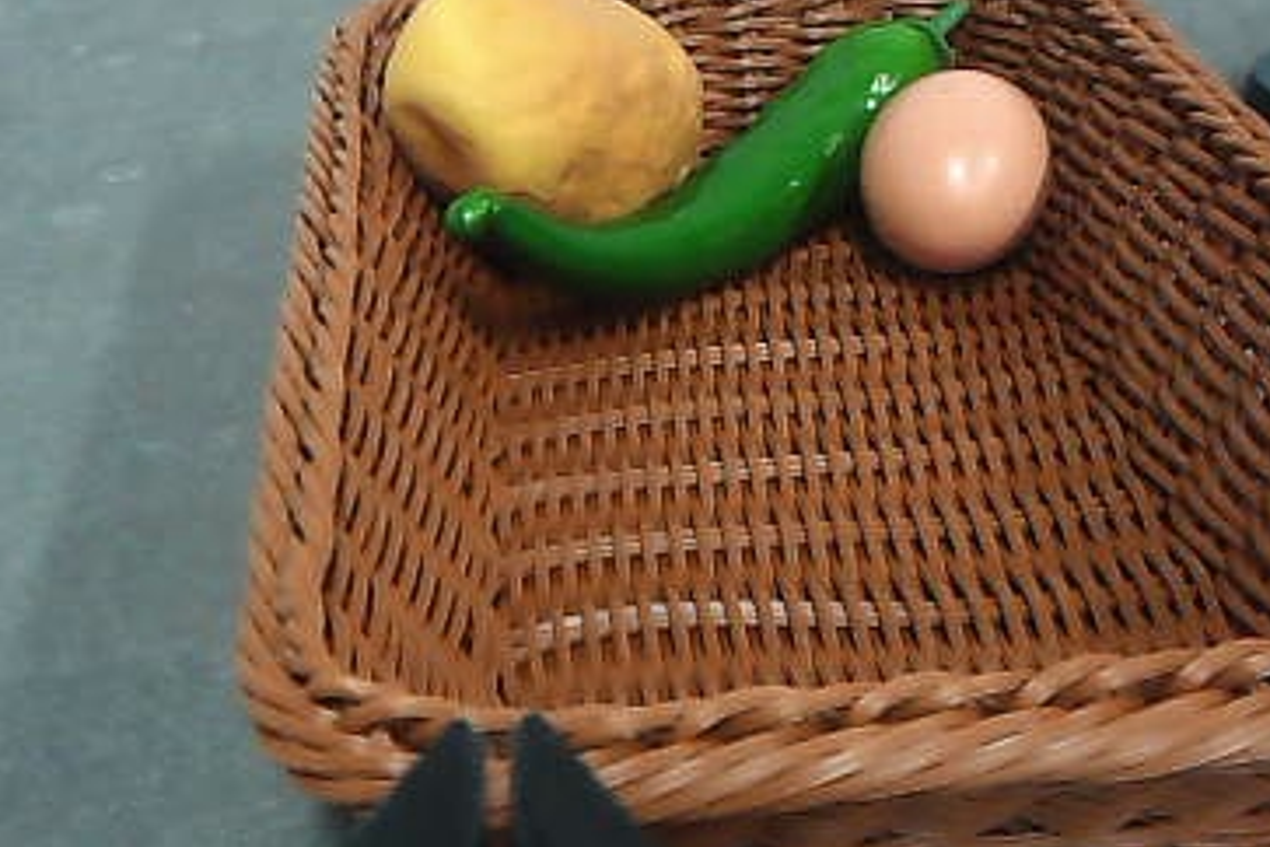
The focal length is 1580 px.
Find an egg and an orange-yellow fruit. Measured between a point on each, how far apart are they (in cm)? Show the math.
Egg: at (960, 169), depth ≈ 36.0 cm
Orange-yellow fruit: at (544, 92), depth ≈ 34.9 cm
Gap in the image plane ≈ 9.6 cm
Depth gap = 36.0 - 34.9 = 1.1 cm
Distance = √(gap in the image plane² + depth gap²) = √(9.6² + 1.1²) = 9.7 cm
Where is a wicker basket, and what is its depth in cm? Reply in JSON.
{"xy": [820, 747], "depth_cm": 19.6}
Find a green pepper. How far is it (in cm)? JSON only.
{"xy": [739, 183], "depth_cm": 38.1}
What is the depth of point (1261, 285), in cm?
29.5
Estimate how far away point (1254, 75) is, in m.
0.474
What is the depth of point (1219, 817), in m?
0.233
